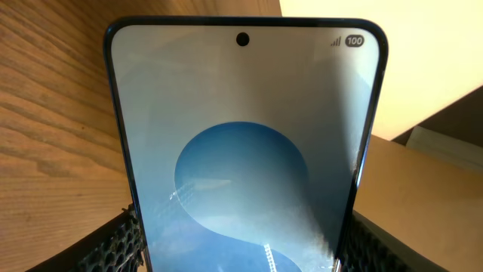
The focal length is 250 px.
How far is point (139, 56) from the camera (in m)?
0.07
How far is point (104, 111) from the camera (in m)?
0.21
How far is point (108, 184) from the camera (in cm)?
24.9
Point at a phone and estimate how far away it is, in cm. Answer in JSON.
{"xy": [245, 93], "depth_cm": 6.9}
